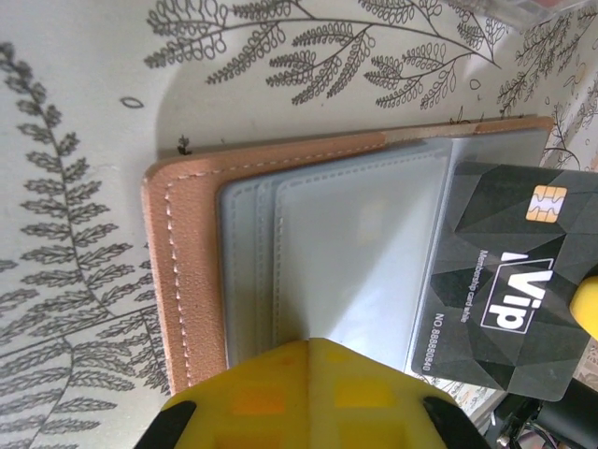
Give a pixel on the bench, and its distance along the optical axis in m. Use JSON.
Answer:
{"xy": [84, 112], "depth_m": 0.054}

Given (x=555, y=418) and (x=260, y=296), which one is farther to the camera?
(x=555, y=418)

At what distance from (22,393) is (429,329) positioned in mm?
111

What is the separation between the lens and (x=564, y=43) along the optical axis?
0.461 feet

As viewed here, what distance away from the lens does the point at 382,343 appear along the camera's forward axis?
118 mm

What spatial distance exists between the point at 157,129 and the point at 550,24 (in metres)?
0.143

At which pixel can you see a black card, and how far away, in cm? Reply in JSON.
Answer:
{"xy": [495, 281], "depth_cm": 11.3}

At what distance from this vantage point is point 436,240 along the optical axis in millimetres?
114

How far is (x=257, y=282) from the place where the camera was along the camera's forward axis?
7.7 centimetres

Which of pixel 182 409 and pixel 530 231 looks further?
pixel 530 231

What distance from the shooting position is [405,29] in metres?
0.087

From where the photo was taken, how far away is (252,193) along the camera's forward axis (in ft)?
0.226

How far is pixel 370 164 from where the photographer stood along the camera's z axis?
3.31 inches

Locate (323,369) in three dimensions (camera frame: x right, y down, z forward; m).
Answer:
(0.004, 0.029, 0.074)

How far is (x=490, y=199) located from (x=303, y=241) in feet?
0.205

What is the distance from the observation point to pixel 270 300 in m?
0.081

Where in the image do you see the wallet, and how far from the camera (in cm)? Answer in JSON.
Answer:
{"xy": [192, 281], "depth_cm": 7.0}

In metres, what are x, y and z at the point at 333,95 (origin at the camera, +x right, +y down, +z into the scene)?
(0.007, -0.029, 0.081)

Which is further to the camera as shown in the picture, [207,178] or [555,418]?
[555,418]

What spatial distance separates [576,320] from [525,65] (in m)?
0.088
